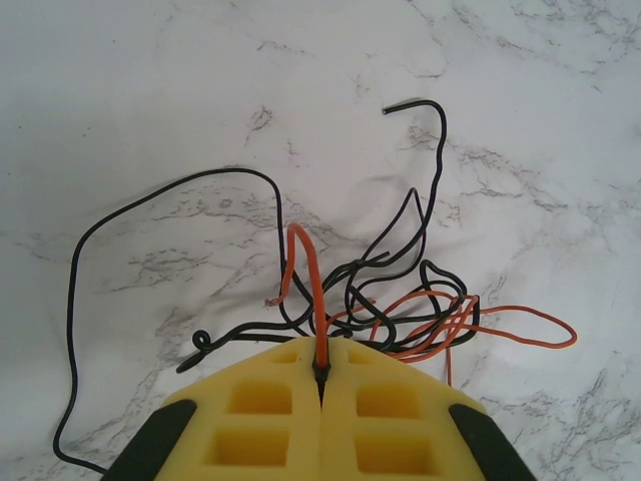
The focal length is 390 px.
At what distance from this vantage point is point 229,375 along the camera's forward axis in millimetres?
73

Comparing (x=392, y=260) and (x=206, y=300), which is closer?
(x=206, y=300)

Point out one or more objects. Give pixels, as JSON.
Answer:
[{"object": "red-orange cable", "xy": [316, 292]}]

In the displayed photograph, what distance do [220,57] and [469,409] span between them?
0.581ft

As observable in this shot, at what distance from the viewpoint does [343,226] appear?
0.640 feet

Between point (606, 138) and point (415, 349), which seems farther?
point (606, 138)

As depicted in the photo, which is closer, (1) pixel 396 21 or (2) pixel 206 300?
(2) pixel 206 300

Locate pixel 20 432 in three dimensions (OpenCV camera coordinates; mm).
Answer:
(-110, 71, 143)

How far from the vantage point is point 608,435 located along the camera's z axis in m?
0.25

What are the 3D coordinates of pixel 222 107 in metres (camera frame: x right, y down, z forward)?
(-0.044, -0.061, 0.179)

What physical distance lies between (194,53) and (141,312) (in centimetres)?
11.7

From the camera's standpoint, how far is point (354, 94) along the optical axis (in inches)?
8.03

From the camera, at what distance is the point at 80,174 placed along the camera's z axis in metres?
0.16

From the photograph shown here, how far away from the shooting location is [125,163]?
163 mm

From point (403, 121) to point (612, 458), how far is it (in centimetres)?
25.0

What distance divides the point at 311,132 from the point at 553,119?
0.17m

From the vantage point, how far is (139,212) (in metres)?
0.16

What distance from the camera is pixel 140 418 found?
0.16 m
